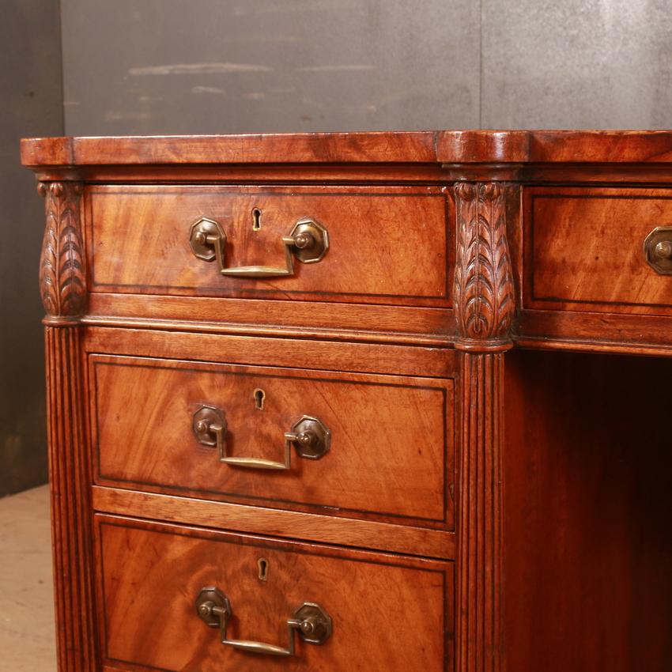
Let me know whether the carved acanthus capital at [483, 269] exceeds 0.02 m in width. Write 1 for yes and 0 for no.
1

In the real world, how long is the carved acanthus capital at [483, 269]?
0.14 m

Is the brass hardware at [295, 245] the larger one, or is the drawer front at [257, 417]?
the drawer front

